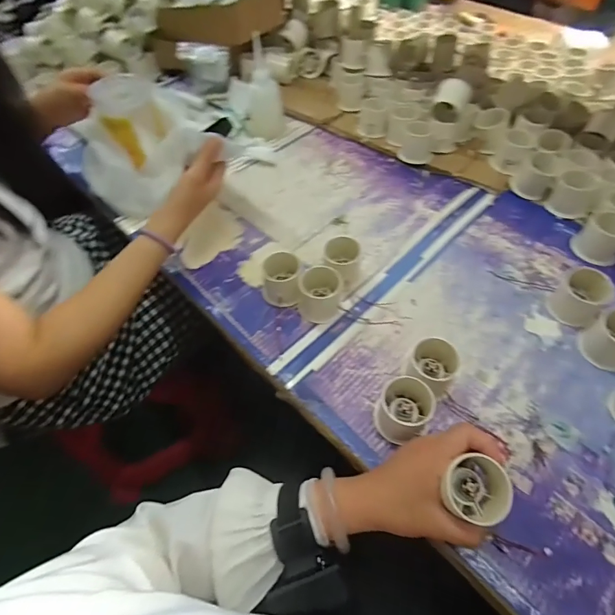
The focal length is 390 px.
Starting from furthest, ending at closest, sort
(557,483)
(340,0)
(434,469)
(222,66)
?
1. (340,0)
2. (222,66)
3. (557,483)
4. (434,469)

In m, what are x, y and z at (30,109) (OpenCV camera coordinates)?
(-0.403, -0.290, 0.574)

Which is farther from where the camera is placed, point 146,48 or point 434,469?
point 146,48

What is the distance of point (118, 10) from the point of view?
83.3cm

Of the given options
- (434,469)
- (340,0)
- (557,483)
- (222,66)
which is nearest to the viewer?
(434,469)

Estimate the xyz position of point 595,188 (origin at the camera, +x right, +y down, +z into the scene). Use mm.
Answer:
(411, -170, 538)

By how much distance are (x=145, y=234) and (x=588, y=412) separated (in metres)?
0.550

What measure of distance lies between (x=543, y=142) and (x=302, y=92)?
501 millimetres

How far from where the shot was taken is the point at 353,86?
29.88 inches

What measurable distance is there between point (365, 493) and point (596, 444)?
247 mm

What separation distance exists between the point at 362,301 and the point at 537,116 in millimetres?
458

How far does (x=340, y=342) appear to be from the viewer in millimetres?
481

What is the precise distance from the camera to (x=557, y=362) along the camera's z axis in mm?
443

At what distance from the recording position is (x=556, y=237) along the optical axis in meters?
0.552

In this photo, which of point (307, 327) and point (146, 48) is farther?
point (146, 48)

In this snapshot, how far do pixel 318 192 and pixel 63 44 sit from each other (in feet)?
2.324

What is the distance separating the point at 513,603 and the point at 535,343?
10.28 inches

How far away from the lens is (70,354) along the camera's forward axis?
466 mm

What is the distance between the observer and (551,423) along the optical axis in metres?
0.410

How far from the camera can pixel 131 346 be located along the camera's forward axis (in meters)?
0.641

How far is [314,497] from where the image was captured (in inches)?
13.87

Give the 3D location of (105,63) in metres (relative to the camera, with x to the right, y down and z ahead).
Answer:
(-0.450, -0.546, 0.870)

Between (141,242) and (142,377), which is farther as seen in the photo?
(142,377)
